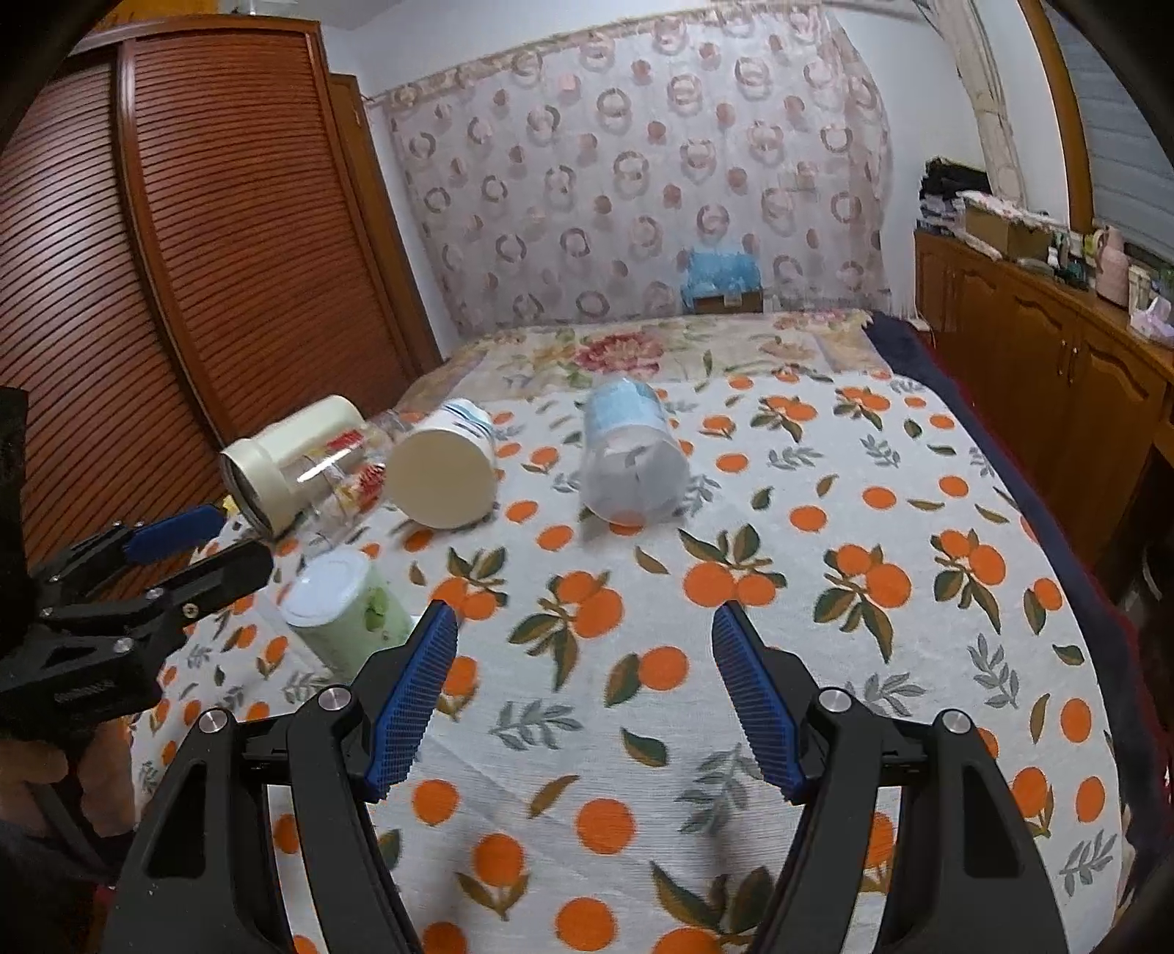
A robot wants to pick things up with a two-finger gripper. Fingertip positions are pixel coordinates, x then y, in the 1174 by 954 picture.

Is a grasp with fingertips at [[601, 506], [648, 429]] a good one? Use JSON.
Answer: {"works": false, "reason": "finger_hits_object"}

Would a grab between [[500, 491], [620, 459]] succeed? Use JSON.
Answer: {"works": false, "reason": "finger_hits_object"}

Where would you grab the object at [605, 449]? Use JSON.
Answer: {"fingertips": [[570, 462], [685, 433]]}

